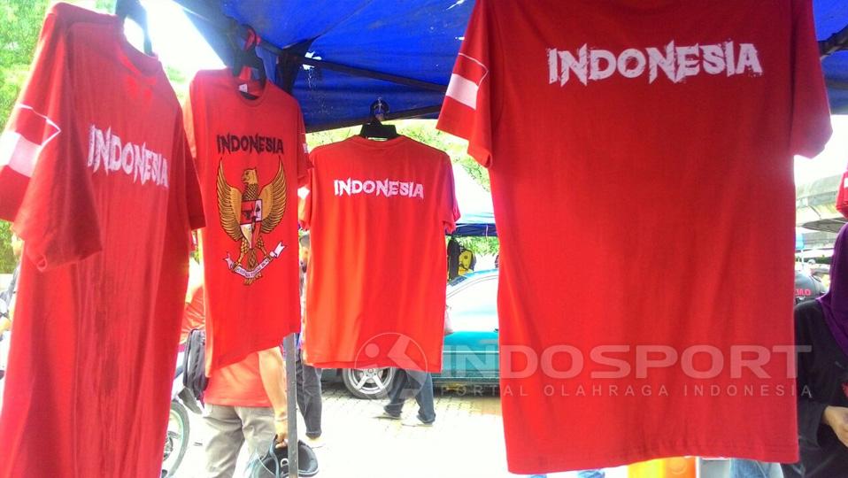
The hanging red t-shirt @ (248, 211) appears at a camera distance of 176.8cm.
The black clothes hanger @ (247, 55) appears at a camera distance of 178.6cm.
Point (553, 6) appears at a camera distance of 143.3cm.
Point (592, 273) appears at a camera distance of 141.8cm.
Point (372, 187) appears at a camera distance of 224.3cm.
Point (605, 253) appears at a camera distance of 141.5cm.
